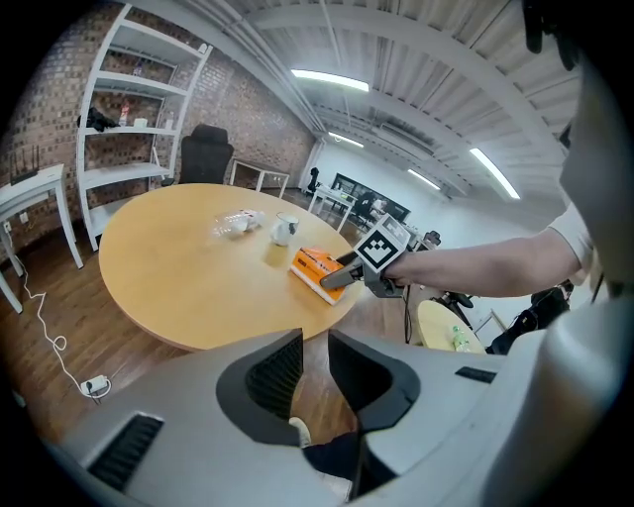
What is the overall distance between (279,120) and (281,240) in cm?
422.0

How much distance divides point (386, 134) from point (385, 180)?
7.426ft

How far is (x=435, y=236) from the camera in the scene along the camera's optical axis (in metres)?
3.451

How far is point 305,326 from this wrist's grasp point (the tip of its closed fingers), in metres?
0.207

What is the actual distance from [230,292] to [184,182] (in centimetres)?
153.8

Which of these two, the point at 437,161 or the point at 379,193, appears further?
the point at 379,193

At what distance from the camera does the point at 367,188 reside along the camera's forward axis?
5.221m

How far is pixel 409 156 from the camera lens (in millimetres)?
3830

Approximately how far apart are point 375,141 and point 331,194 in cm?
349.1

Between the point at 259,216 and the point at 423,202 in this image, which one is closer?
the point at 259,216

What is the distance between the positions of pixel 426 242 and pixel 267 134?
459.2 centimetres

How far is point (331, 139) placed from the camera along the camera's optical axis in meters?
4.870

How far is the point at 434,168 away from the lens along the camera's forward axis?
3.238 metres

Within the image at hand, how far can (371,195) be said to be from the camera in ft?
15.385

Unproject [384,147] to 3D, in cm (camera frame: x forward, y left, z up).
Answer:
(437.2, -242.3, 368.8)

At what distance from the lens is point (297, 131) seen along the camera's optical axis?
396.7 cm

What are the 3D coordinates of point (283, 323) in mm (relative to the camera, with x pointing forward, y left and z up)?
(274, 63, -142)

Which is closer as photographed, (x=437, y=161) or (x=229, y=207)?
(x=229, y=207)

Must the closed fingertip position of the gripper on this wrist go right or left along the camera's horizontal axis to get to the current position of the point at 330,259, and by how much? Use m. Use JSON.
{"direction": "right", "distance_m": 0.028}

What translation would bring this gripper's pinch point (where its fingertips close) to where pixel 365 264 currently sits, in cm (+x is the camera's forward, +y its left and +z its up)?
(16.3, -8.4, 2.8)

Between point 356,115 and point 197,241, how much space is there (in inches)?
184.95

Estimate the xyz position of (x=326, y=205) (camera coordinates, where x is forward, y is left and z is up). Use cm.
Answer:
(550.7, -39.2, 174.5)

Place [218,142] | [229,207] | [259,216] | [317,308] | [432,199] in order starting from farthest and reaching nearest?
[432,199], [218,142], [229,207], [259,216], [317,308]

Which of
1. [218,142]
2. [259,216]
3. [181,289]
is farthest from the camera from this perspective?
[218,142]

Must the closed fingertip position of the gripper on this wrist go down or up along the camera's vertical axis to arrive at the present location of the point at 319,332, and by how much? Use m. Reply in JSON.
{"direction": "down", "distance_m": 0.114}

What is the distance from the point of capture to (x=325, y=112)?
11.060ft

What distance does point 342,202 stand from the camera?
270.8cm
